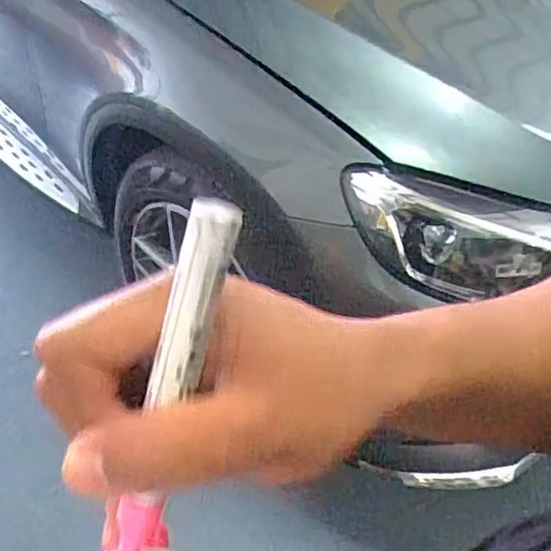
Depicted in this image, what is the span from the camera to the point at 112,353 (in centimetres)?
20.0

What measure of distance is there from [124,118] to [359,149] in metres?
0.515

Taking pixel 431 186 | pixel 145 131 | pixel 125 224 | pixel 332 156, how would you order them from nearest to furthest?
pixel 431 186
pixel 332 156
pixel 145 131
pixel 125 224

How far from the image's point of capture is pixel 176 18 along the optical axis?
3.981 ft

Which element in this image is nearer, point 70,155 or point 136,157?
point 136,157

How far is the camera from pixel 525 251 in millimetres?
1039

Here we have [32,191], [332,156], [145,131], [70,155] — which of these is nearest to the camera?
[332,156]

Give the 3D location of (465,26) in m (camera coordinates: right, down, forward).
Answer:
(0.660, -0.861, 2.193)

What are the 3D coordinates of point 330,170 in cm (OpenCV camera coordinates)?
(10.2, -19.3, 117.8)

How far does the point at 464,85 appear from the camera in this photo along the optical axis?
2.470 meters

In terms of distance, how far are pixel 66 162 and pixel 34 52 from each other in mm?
299

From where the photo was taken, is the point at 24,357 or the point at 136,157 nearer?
the point at 136,157

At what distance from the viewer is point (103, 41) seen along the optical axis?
1.405 meters

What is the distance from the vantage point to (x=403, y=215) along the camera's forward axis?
1.030 m

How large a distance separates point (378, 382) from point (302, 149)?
101.6 cm

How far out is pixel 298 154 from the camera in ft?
4.088

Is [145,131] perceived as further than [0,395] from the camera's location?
No

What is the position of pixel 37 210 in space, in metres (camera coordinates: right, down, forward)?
(-0.720, -0.198, 1.966)

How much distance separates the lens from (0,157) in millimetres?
2053

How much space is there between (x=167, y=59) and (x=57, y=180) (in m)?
0.733

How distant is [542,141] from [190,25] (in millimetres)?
676

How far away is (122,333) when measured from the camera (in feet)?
0.660

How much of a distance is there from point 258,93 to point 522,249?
0.554m
